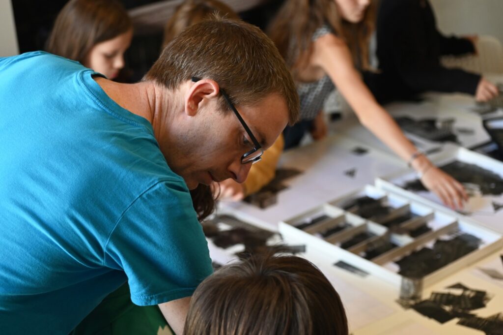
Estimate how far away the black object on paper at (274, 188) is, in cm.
271.9
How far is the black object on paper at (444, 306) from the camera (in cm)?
220.1
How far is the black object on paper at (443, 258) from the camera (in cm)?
236.2
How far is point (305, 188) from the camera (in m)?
2.804
